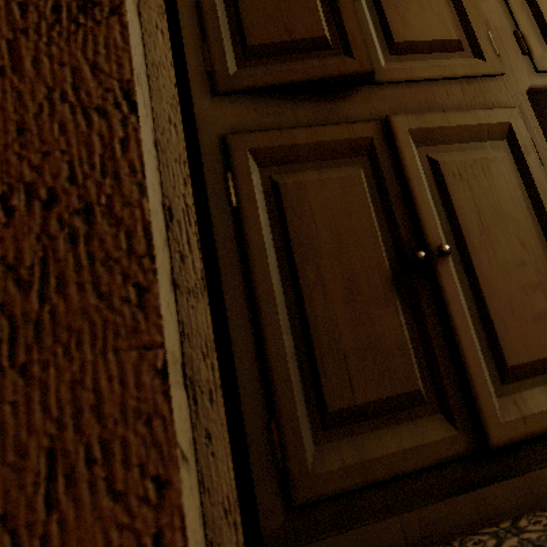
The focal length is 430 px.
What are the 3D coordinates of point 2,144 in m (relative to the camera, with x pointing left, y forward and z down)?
(0.31, 0.55, -0.15)

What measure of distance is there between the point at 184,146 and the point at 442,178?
451 mm

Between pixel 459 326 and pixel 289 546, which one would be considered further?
pixel 459 326

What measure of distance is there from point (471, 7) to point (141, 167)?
0.83 metres

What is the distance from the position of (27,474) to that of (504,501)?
60cm

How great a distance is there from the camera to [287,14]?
823 millimetres

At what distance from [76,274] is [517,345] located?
64 cm

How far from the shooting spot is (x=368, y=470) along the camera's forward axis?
24.2 inches

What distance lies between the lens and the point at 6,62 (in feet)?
1.91

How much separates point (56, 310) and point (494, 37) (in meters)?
0.98

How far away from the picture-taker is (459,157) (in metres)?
0.76

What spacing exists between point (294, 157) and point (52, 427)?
1.74 feet

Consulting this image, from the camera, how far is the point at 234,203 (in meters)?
0.73

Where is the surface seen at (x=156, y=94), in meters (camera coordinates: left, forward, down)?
(0.19, 0.75, -0.30)

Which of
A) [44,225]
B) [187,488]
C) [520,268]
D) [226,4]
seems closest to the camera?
[187,488]

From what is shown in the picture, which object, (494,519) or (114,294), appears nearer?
(114,294)

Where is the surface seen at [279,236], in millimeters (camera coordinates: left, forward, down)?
(-14, 725, -63)

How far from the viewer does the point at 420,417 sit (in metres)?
0.65

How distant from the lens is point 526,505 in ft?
1.97

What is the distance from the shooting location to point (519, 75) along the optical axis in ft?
2.78

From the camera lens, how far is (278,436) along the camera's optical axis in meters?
0.63

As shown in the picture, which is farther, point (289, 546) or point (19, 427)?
point (289, 546)

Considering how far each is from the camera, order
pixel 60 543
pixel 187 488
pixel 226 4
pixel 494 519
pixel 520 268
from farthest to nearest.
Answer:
1. pixel 226 4
2. pixel 520 268
3. pixel 494 519
4. pixel 187 488
5. pixel 60 543
